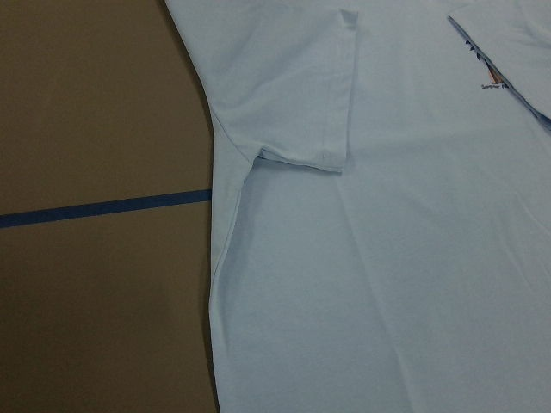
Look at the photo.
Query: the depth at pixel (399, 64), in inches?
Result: That's 16.2 inches.
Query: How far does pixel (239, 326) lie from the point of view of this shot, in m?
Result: Approximately 0.300 metres.
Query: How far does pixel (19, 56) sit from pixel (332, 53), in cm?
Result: approx 28.2 centimetres
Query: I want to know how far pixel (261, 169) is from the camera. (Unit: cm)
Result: Depth: 34.5 centimetres.
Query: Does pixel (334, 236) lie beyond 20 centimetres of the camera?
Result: yes
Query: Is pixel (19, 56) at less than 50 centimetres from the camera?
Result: yes
